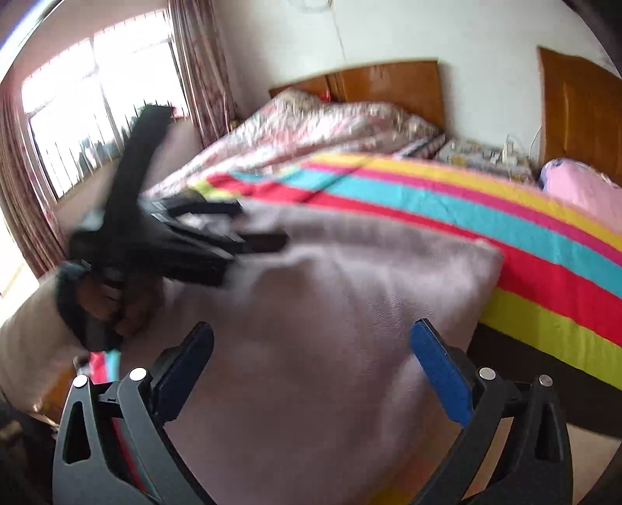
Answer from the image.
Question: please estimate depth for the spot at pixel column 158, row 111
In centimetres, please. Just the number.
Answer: 10.1

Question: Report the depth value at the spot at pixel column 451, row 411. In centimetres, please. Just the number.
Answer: 6.2

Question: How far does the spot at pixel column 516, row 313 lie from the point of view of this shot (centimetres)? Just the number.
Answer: 13.8

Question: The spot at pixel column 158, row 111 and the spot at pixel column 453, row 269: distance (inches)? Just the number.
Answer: 8.5

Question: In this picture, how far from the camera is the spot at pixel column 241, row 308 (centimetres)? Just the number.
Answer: 15.2

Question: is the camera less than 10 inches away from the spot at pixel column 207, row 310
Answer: Yes.

